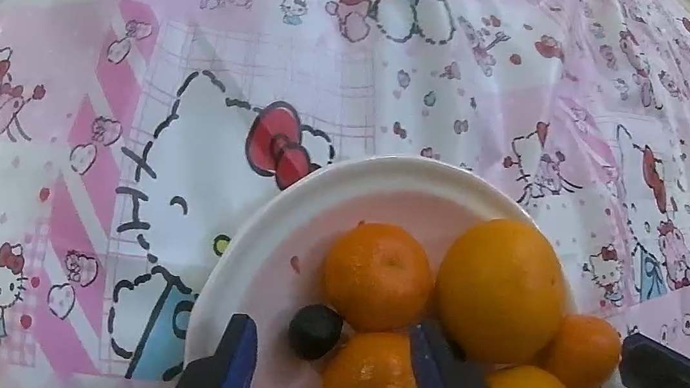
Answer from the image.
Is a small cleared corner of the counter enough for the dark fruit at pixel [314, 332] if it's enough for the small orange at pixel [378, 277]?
yes

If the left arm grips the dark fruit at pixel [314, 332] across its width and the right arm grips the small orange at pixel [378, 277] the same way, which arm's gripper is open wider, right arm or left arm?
right arm

